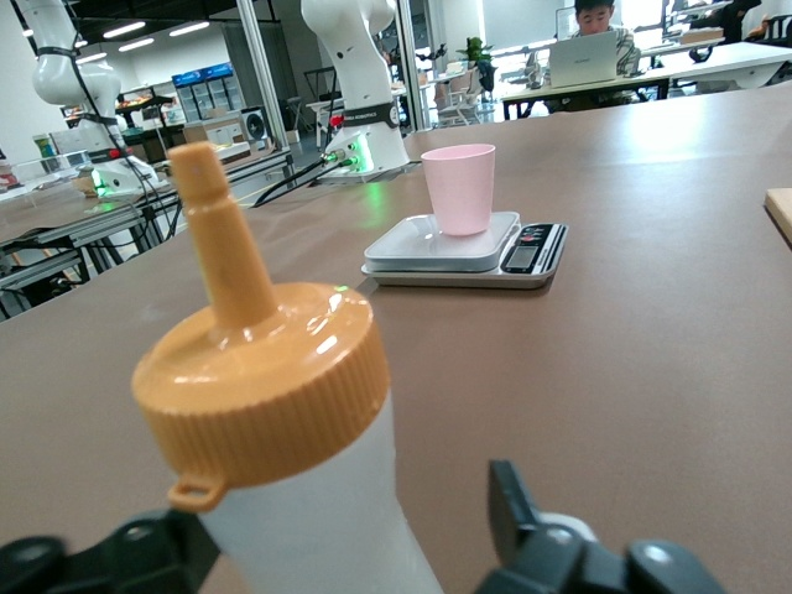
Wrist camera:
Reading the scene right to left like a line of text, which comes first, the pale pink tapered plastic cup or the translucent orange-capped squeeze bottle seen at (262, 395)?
the pale pink tapered plastic cup
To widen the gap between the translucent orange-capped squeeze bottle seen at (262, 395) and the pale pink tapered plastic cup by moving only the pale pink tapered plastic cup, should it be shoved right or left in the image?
right
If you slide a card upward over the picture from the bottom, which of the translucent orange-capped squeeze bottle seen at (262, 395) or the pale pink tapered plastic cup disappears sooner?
the translucent orange-capped squeeze bottle
